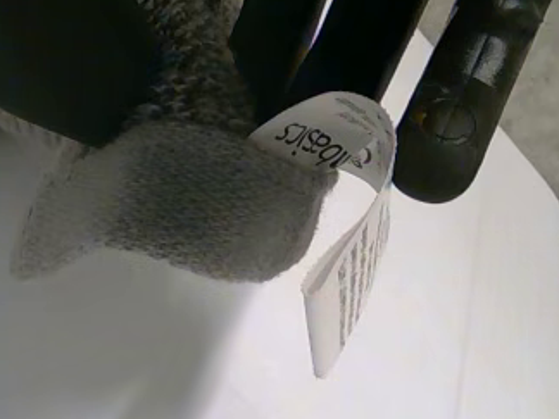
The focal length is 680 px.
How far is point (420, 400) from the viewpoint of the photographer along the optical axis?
28.4cm

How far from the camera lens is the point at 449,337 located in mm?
334

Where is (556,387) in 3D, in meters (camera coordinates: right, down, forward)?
(0.164, 0.106, 0.422)

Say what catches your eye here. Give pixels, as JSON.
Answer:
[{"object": "white label", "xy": [342, 238]}]

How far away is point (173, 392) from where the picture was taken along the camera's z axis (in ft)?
0.61

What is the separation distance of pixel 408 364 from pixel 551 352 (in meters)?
0.20

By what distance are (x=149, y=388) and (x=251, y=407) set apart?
0.04 metres

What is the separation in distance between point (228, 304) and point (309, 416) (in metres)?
0.04

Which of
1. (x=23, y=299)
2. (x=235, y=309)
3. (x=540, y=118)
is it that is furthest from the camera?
(x=540, y=118)

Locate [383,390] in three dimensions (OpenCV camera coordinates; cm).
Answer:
(3.9, 6.9, 26.6)

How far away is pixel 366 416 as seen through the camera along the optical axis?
0.25 meters

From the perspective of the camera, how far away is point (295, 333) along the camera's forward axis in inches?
9.47

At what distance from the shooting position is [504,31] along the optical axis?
0.395ft

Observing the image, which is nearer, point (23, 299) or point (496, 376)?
point (23, 299)

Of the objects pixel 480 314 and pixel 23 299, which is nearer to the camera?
pixel 23 299

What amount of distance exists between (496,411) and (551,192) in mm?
461

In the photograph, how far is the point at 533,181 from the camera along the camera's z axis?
70.2 centimetres

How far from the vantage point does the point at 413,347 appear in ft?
0.99
